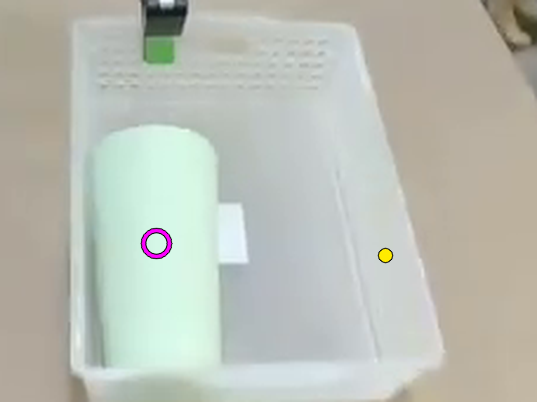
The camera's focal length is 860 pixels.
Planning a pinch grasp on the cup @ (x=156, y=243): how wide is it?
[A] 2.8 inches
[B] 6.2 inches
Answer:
[A] 2.8 inches
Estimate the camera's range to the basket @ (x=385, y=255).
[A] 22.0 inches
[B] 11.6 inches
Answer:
[A] 22.0 inches
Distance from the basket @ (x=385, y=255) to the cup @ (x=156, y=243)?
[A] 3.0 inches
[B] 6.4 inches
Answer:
[B] 6.4 inches
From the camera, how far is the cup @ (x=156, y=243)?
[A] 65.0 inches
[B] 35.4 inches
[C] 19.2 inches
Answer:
[C] 19.2 inches
